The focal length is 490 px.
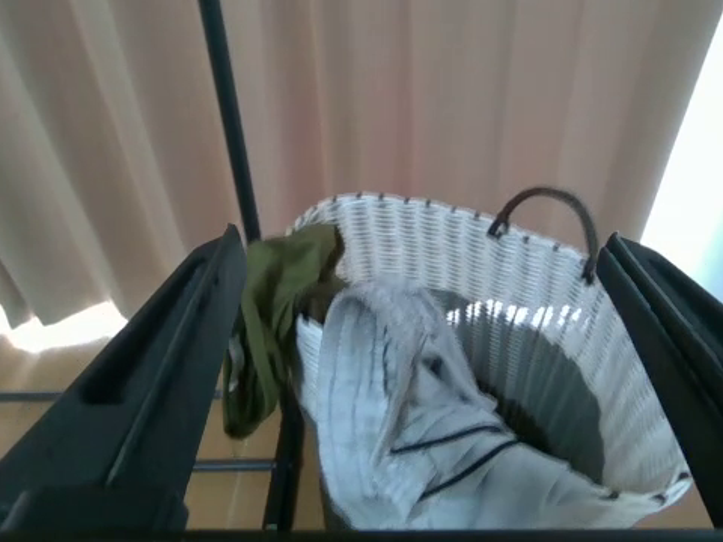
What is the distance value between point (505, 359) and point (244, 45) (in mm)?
654

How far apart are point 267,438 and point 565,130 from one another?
0.759 metres

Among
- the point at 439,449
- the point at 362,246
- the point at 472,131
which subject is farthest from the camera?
the point at 472,131

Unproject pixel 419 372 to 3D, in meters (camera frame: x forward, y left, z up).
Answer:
(0.352, -0.043, -0.074)

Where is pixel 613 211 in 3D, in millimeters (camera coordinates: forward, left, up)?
(957, -513, 121)

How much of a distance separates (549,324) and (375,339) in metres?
0.354

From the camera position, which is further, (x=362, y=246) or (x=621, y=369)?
(x=362, y=246)

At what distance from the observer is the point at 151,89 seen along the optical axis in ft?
2.756

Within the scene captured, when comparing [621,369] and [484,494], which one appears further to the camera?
[621,369]

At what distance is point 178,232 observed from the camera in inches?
39.97

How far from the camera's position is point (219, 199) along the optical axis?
98.6cm

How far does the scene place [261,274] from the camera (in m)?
0.441

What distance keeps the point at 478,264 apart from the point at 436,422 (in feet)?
1.151

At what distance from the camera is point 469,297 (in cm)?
69.8

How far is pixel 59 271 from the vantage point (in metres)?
1.040

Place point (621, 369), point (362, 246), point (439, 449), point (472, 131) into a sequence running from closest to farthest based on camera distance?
1. point (439, 449)
2. point (621, 369)
3. point (362, 246)
4. point (472, 131)

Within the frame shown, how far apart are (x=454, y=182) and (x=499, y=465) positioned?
724 mm

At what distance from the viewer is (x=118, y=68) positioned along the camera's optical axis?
0.814 metres

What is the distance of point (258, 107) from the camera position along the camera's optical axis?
0.878 metres

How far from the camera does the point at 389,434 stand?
347mm

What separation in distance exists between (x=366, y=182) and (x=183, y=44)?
16.21 inches

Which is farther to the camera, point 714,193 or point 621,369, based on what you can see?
point 714,193

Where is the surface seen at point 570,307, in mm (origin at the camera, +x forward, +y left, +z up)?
(584, -257, -45)
